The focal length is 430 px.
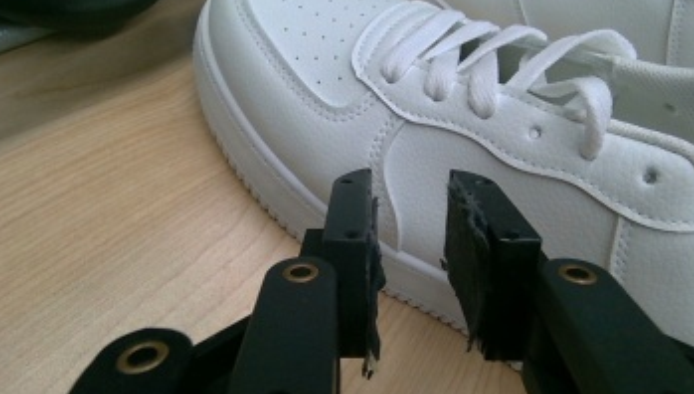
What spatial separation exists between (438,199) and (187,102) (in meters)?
0.12

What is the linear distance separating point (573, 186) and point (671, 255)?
0.03m

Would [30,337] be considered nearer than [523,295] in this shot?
No

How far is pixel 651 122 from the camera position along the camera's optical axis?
140 mm

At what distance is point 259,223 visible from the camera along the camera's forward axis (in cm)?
17.9

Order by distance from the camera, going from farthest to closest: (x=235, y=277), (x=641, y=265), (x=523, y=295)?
(x=235, y=277) → (x=641, y=265) → (x=523, y=295)

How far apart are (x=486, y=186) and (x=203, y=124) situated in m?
0.14

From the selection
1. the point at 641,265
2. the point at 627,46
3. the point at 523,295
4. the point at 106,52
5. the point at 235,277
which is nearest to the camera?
the point at 523,295

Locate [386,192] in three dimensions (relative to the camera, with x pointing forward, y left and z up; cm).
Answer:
(14.4, -1.3, 0.2)

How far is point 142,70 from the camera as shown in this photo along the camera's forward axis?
0.20 meters

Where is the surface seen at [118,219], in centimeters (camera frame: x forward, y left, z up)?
(16.4, 8.5, -0.9)

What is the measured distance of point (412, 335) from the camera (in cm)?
17.2

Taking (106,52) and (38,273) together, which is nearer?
(38,273)

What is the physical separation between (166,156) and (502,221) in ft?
0.48

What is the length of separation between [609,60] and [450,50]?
5.1 cm

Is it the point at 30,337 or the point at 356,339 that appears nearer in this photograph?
the point at 356,339

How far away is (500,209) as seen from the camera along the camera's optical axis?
86 millimetres

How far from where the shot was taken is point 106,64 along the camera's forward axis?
0.20 meters

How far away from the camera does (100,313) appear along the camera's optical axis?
0.15m

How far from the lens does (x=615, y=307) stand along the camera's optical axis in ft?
0.21

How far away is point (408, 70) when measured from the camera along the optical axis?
141 mm

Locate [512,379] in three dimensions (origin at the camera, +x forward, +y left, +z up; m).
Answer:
(0.174, -0.068, -0.075)

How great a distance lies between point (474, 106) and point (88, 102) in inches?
6.17
